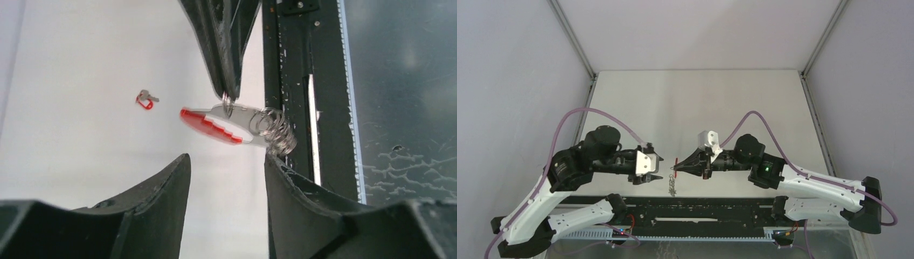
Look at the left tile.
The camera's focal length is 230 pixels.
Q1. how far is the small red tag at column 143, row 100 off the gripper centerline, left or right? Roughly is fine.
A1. Left by 19 centimeters

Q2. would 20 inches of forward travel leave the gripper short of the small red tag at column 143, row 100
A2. Nope

